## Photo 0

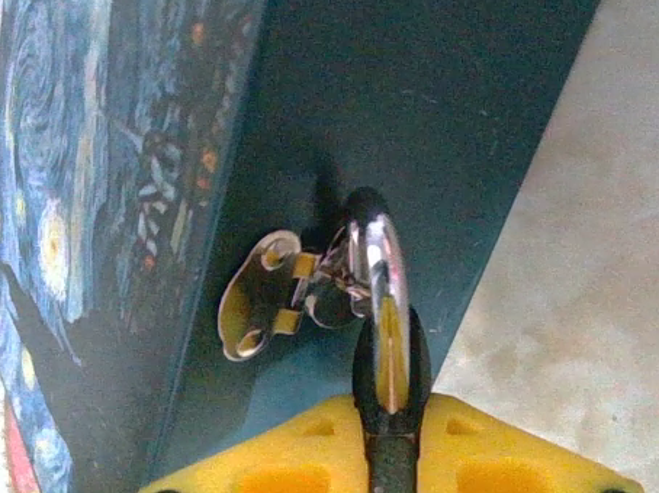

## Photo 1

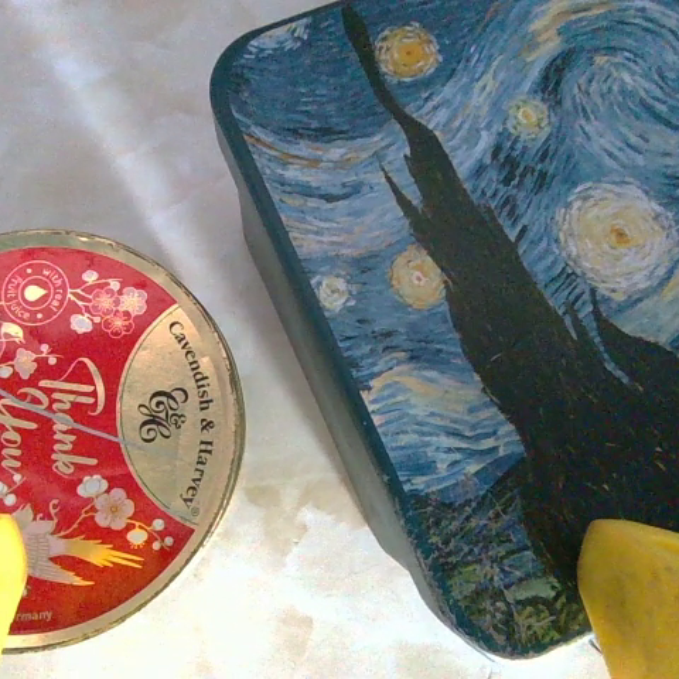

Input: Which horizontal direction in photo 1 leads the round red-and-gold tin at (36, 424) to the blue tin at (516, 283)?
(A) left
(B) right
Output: (B) right
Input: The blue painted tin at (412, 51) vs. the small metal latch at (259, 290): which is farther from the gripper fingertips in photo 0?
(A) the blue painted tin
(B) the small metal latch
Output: (A) the blue painted tin
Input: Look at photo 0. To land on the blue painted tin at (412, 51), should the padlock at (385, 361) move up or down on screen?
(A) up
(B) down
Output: (A) up
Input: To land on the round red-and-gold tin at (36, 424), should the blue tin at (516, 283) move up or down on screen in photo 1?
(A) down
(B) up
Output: (A) down
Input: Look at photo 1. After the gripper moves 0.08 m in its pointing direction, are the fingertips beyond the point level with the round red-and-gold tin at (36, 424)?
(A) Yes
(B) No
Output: (A) Yes
